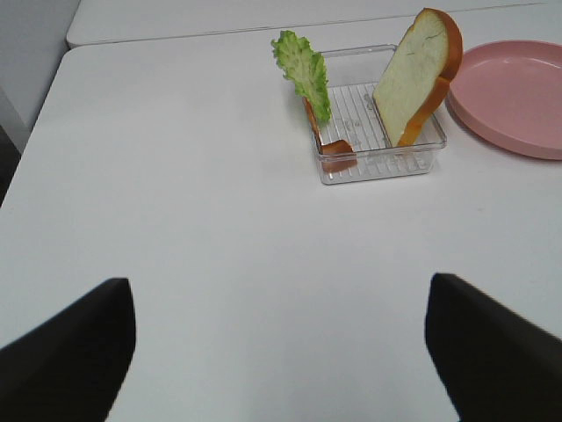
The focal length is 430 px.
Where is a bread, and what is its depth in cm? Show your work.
Pixel: (413, 87)
Endpoints: (387, 134), (450, 18)
Size in the image = sqrt((450 - 387)^2 + (134 - 18)^2) = 132 px
Physical size ≈ 13.7 cm
Distance from the camera = focal length * physical size / size in the image = 430 * 13.7 / 132 = 44.6 cm
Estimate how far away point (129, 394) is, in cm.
34.0
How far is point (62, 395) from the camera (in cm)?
8.3
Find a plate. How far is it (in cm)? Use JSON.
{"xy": [506, 87], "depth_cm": 56.4}
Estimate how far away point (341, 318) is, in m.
0.374
